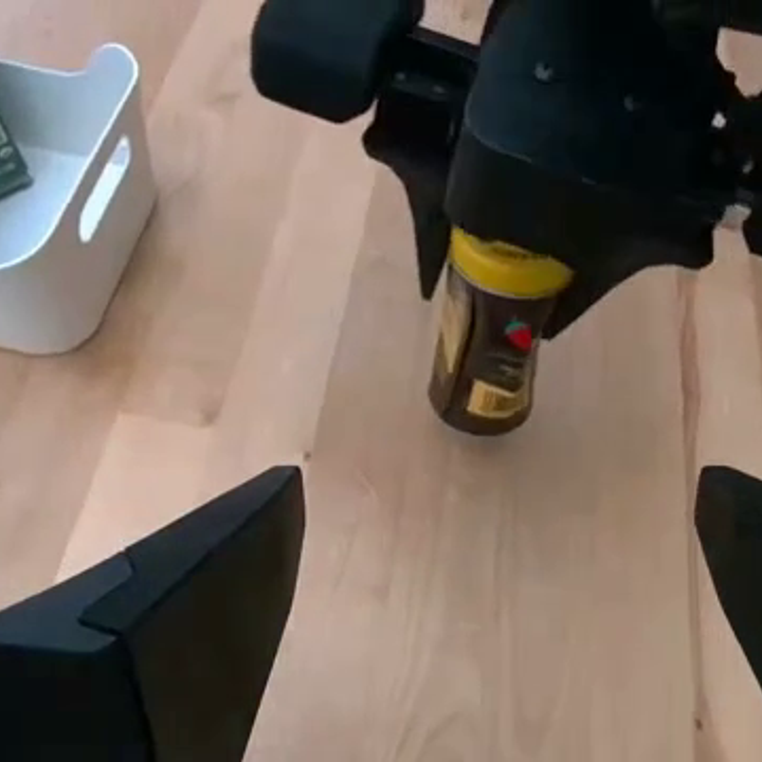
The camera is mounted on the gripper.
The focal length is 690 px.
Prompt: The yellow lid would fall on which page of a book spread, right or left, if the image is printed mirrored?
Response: left

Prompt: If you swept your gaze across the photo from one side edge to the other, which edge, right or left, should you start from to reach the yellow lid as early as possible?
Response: right

